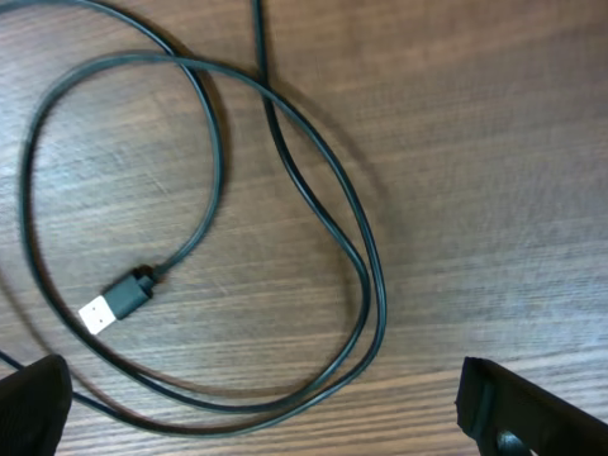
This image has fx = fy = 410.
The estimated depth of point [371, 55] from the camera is 0.144 metres.
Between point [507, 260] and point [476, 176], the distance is 0.035 metres.
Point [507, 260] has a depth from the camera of 0.163 metres.
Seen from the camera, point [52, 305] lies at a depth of 0.169 metres.
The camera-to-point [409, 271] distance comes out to 0.165 metres.
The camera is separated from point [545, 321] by 0.169 metres.
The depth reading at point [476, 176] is 0.155 metres.
